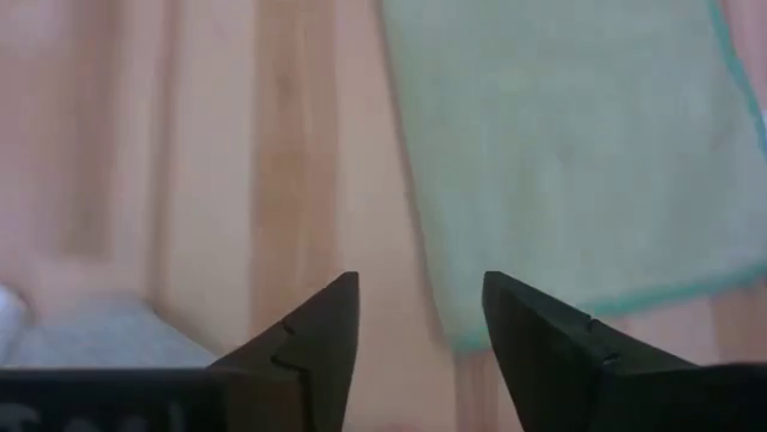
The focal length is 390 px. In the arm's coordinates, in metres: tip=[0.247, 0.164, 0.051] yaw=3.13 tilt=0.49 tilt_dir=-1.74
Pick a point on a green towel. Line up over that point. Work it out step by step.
Green towel: pixel (584, 127)
Where the gripper would land: (395, 277)
Offset right in the picture ≈ 0.097 m
Offset up in the picture ≈ 0.075 m
Picture right, in the arm's axes = (cos(yaw), sin(yaw)) = (cos(3.13), sin(3.13)) = (-1.000, 0.012)
Picture up, in the arm's axes = (-sin(yaw), cos(yaw)) = (-0.012, -1.000)
Move = offset right × picture right + offset up × picture up = 0.097 × (-1.000, 0.012) + 0.075 × (-0.012, -1.000) = (-0.098, -0.074) m
New position = tip + move = (0.247, 0.164) + (-0.098, -0.074) = (0.149, 0.090) m
Length of the move = √((-0.098)² + (-0.074)²) = 0.123 m
Lined up already (within 0.02 m)? 0.123 ≥ 0.02, so no
